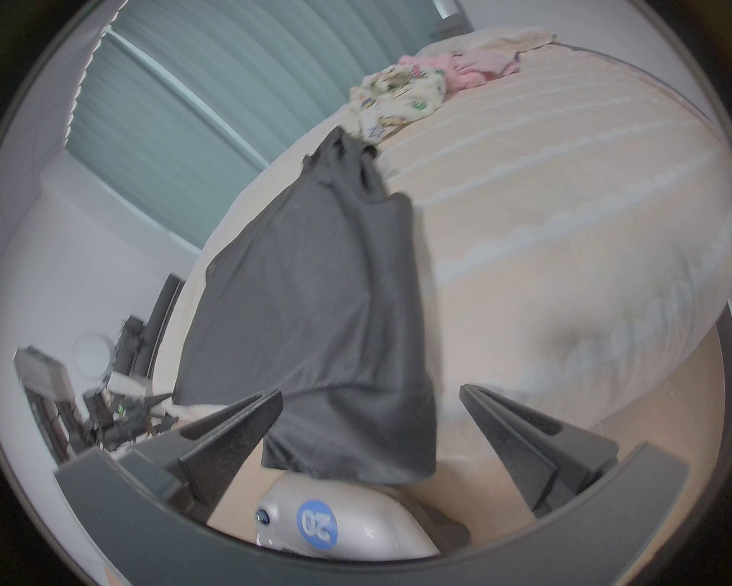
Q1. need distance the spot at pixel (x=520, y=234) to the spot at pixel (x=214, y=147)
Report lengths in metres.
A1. Estimated: 2.076 m.

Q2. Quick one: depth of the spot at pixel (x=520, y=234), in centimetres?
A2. About 10.4 cm from the camera.

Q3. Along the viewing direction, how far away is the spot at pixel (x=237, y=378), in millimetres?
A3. The depth is 197 mm.

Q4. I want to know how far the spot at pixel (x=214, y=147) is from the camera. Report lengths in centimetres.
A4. I'd say 114.8 cm.

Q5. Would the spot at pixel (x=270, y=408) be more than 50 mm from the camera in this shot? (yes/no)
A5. Yes

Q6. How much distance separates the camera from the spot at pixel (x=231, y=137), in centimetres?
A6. It's 112.7 cm away.

